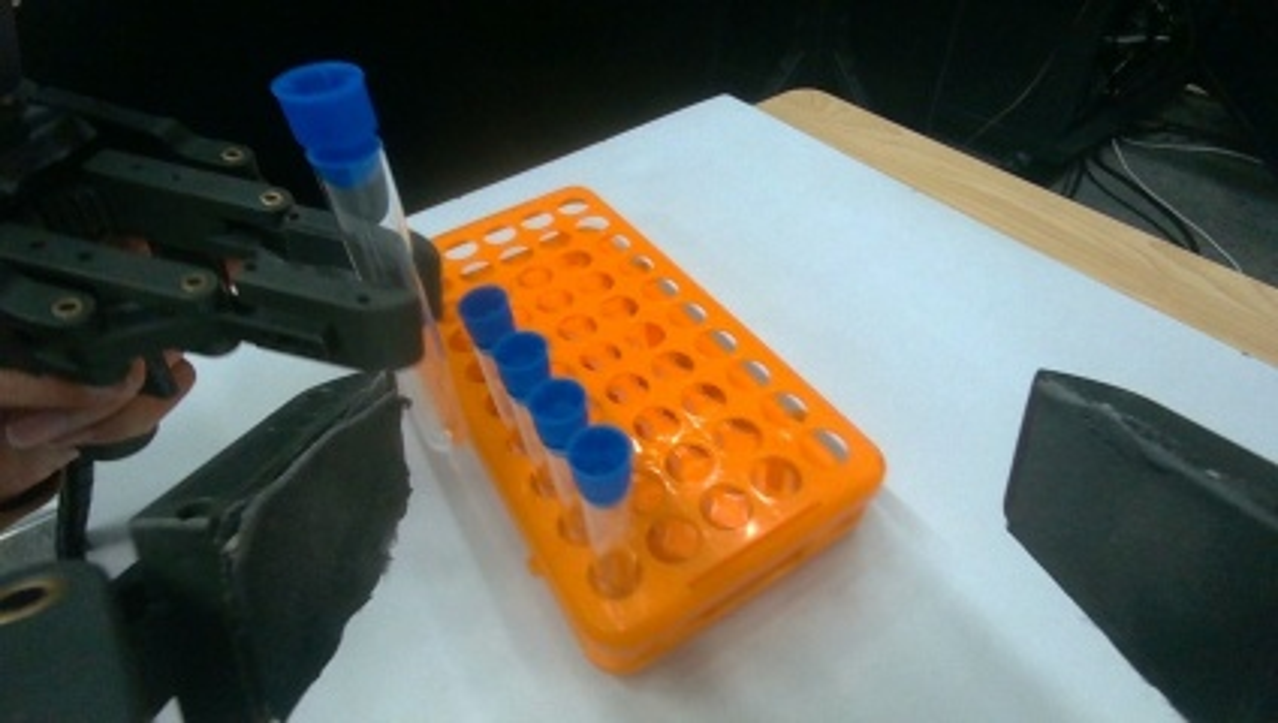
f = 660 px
nearer to lens (the blue cap at pixel (601, 450) / the blue-capped tube at pixel (321, 94)): the blue-capped tube
point-to-point distance the orange rack at pixel (758, 465)–the blue cap at pixel (601, 450): 10 cm
